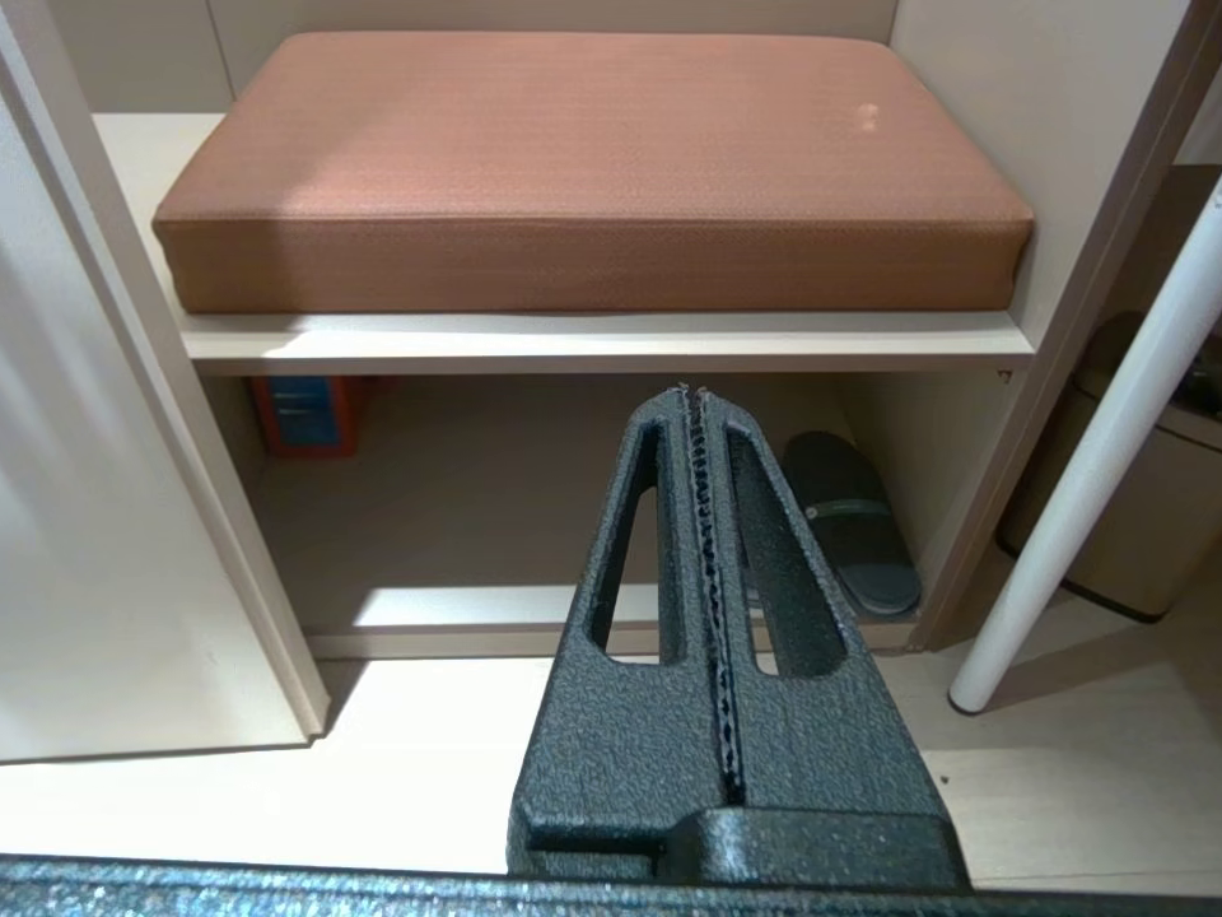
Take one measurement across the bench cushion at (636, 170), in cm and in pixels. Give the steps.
Actual span ≈ 66.9 cm
Endpoints: (182, 172), (994, 169)
Span in the image = sqrt((994 - 182)^2 + (172 - 169)^2) = 812 px
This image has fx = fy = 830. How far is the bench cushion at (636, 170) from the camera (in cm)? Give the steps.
Depth = focal length * actual span / span in the image = 830 * 66.9 / 812 = 68.4 cm
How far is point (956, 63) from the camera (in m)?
0.786
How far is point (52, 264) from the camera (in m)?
0.476
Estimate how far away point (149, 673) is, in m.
0.744
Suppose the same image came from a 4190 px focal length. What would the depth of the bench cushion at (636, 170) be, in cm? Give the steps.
Depth = focal length * actual span / span in the image = 4190 * 66.9 / 812 = 345.2 cm
